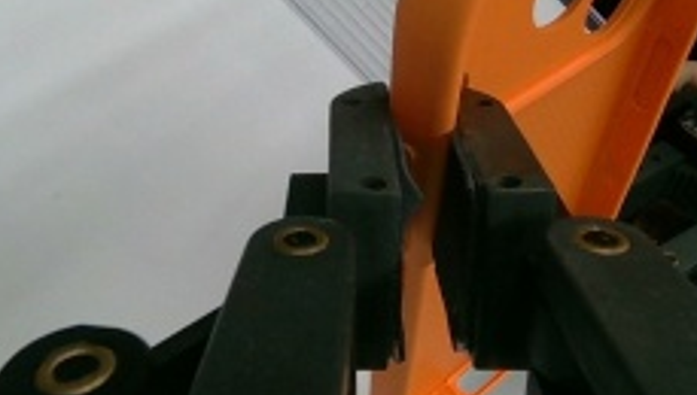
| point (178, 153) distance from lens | 26.6 centimeters. |
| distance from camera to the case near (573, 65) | 14.4 centimeters. |
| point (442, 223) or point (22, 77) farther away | Point (22, 77). |
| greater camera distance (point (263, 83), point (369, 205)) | Point (263, 83). |
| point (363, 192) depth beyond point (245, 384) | 2.5 centimeters. |
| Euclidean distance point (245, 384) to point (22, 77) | 22.9 centimeters. |
